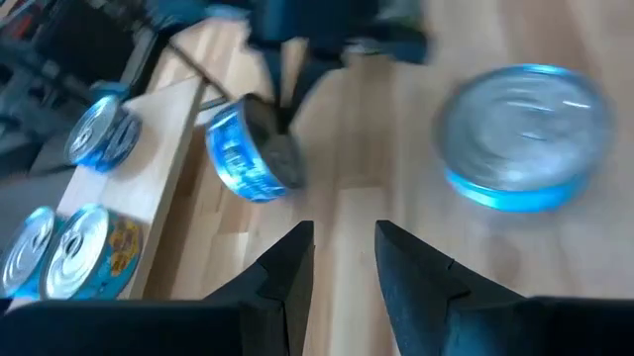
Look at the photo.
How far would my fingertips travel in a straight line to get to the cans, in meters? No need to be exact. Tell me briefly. 0.13 metres in a straight line.
